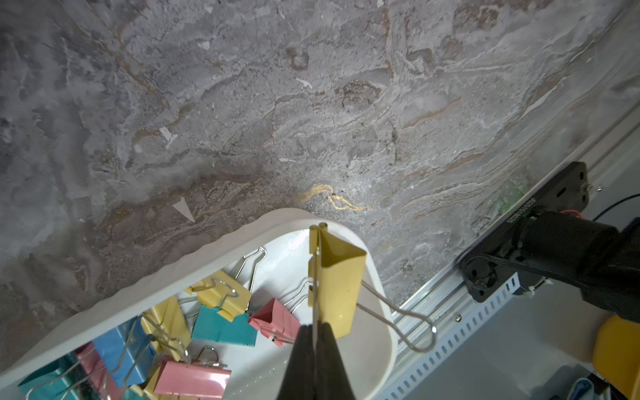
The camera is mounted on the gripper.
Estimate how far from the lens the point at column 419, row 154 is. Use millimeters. about 213 mm
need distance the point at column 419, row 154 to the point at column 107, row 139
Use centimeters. about 24.1 cm
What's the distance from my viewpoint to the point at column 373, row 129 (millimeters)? about 192 mm
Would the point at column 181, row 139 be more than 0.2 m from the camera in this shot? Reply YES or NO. NO
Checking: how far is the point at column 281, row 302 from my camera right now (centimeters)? about 20.7 cm
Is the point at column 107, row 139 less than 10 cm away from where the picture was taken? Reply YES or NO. NO
